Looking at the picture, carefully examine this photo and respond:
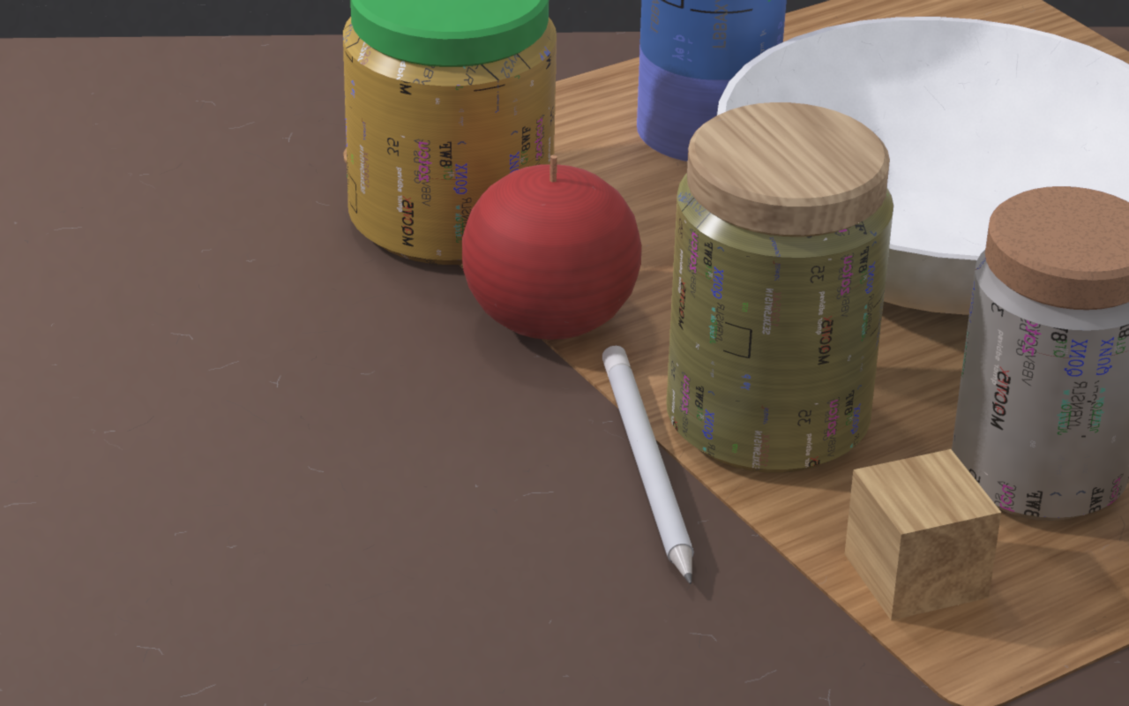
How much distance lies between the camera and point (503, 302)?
0.973 metres

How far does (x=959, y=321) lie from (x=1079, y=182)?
0.101 meters

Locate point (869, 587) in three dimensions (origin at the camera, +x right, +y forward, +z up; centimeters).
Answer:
(10.2, 88.4, -7.8)

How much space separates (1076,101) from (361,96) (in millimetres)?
299

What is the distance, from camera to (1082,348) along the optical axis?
86.8cm

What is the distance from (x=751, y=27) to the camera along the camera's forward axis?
1.079m

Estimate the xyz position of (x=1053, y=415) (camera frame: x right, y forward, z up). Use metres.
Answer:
(0.164, 0.885, -0.021)

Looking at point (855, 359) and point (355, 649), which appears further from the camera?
point (855, 359)

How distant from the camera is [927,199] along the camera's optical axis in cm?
108.4

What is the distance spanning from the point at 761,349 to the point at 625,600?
9.8cm

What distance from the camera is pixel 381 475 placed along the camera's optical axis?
933 mm

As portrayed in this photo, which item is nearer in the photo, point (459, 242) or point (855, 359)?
point (855, 359)

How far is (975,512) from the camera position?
2.826 feet

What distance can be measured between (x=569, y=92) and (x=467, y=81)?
0.173 metres

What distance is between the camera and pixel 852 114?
3.613ft

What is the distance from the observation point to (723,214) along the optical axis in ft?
2.893
